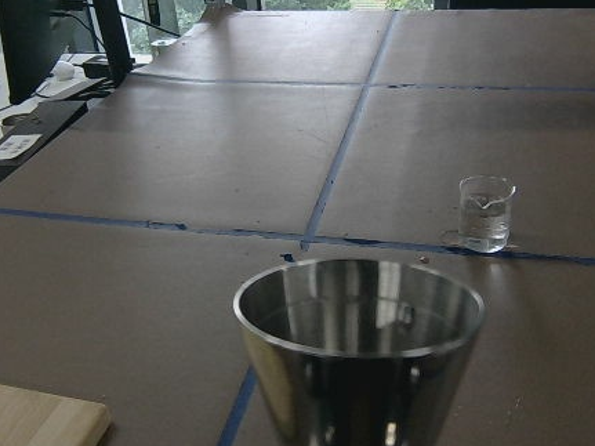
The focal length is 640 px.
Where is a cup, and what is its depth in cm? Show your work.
Location: (486, 234)
Edges: (460, 213), (510, 214)
Apparent size = √((510 - 460)² + (214 - 213)²) = 50 px
Actual size ≈ 4.4 cm
Depth = focal length × actual size / apparent size = 640 × 4.4 / 50 = 56.3 cm
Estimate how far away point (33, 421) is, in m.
0.43
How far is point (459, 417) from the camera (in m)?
0.44
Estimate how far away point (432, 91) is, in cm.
91.5
